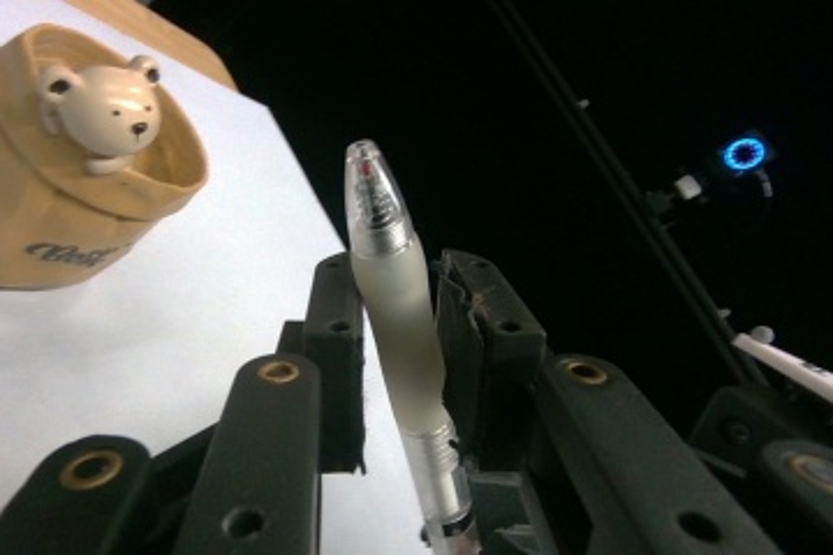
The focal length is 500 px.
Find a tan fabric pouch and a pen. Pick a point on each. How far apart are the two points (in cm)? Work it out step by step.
Tan fabric pouch: at (15, 223), depth ≈ 16.2 cm
Pen: at (389, 267), depth ≈ 8.6 cm
Offset across the image ≈ 11.7 cm
Depth offset = 16.2 − 8.6 = 7.6 cm
Distance = √(offset across the image² + depth offset²) = √(11.7² + 7.6²) = 14.0 cm
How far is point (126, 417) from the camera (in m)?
0.207
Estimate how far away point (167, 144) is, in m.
0.215
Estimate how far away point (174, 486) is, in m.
0.062
